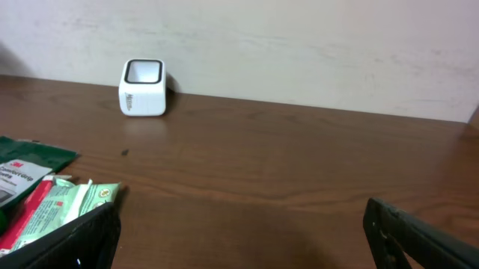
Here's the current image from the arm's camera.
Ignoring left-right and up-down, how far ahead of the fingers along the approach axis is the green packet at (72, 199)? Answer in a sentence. Along the tool axis, the green packet at (72, 199) sits beyond the tool tip by 141 millimetres.
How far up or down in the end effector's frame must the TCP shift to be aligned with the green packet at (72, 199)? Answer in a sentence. For the arm to point straight at the green packet at (72, 199), its up/down shift in the gripper's frame is 107 millimetres down.
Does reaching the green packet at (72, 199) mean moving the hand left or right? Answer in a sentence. Compared with the jaws, the green packet at (72, 199) is off to the left.
